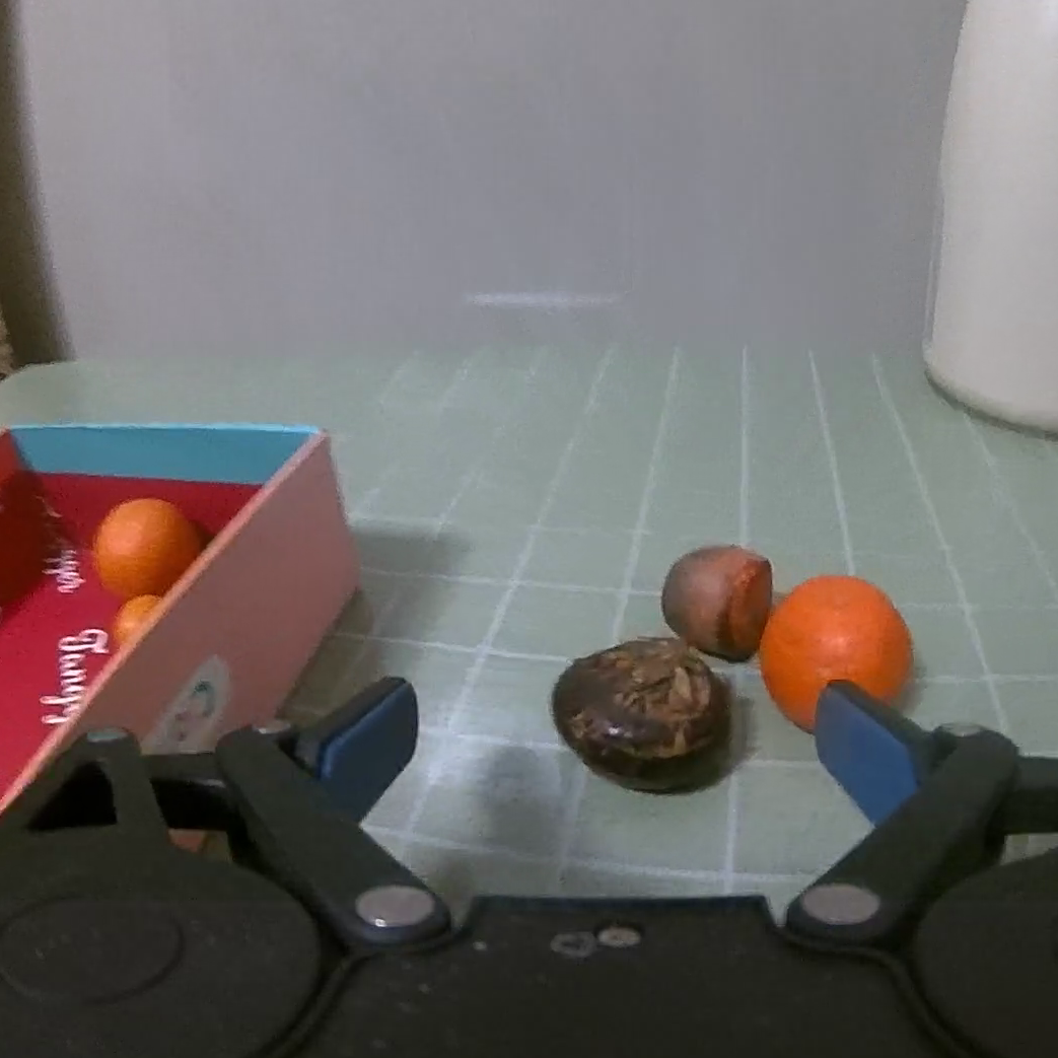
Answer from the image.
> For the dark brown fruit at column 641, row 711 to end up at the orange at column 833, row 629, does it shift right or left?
right
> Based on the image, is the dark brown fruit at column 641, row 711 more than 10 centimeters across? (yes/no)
no
